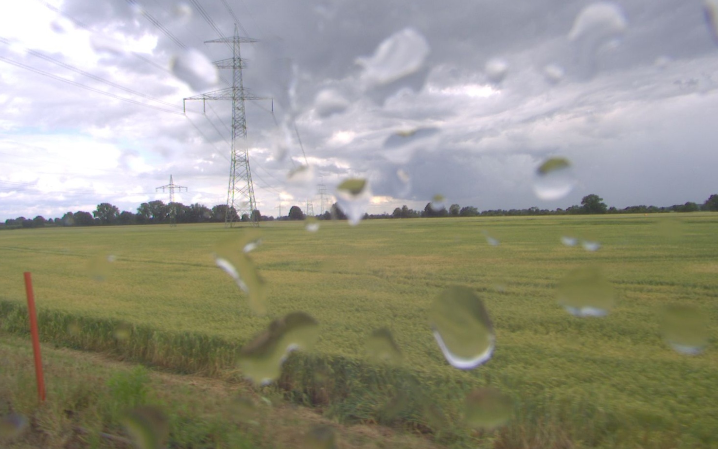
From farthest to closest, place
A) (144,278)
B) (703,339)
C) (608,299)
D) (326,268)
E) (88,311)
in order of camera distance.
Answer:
(326,268) → (144,278) → (608,299) → (88,311) → (703,339)

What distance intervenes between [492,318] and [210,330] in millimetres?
6260

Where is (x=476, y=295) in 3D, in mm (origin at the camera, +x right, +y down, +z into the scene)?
(3576, 2074, 14469)

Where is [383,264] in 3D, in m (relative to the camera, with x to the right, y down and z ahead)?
(1.35, 2.14, 26.23)

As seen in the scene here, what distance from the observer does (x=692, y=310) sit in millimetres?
11506

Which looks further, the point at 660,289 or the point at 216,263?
the point at 216,263

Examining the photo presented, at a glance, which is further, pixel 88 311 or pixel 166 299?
pixel 166 299

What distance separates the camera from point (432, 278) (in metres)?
19.4

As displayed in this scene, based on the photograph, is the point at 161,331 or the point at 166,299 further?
the point at 166,299

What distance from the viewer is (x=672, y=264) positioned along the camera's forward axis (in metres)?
23.3

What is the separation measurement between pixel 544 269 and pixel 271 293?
511 inches

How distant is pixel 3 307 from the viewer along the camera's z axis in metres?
13.6

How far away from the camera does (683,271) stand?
19.9m

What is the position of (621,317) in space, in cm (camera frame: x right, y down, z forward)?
(626, 213, 1128)

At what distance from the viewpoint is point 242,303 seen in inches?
544

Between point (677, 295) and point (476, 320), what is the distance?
8.00 m

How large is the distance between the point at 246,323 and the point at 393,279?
32.2 feet

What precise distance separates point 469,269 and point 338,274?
6.13m

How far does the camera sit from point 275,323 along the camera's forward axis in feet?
33.6

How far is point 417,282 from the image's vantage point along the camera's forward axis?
59.6 ft

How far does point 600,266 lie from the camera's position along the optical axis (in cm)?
2364

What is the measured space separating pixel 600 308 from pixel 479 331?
4256mm

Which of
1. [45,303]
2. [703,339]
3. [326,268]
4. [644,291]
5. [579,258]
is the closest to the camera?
[703,339]
